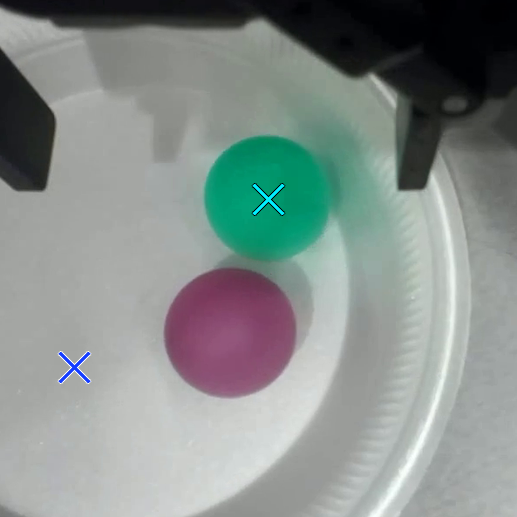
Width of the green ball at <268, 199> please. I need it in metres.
0.041
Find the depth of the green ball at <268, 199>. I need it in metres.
0.200
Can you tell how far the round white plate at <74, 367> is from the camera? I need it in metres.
0.219
